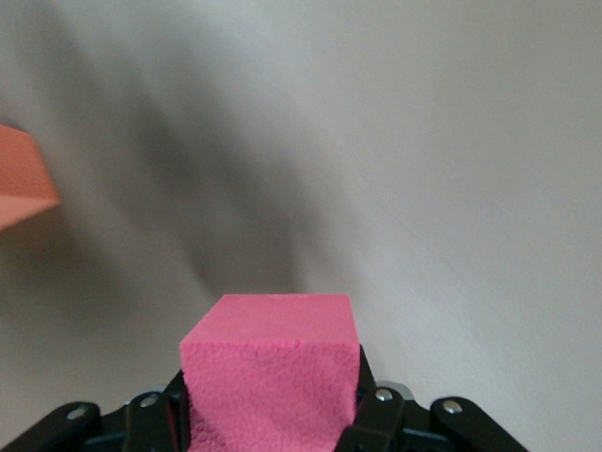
The vector from the held pink-red block at (271,375) to the spot at (510,16) has a length of 29 centimetres.
The z-distance from the camera to the held pink-red block at (271,375) is 12 centimetres.
The spot at (555,164) and the spot at (129,279) are 32 centimetres apart.
Taking depth into account, the spot at (310,227) and the spot at (92,330) are 19 centimetres apart.
Ranking the spot at (92,330) and the spot at (319,313) by depth, the farther comes out as the spot at (92,330).
The camera sees the spot at (129,279) at a depth of 28 centimetres.
Looking through the camera, the spot at (310,227) is about 27 centimetres away.
